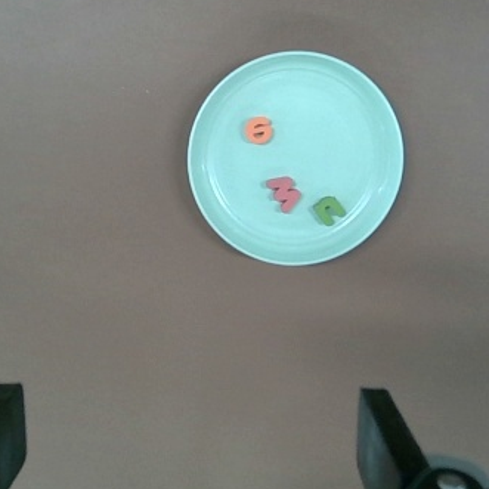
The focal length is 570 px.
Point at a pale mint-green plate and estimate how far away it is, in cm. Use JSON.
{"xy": [334, 142], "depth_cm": 54.1}
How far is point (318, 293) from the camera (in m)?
0.571
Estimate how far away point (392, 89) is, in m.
0.538
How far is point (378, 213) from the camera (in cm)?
53.6
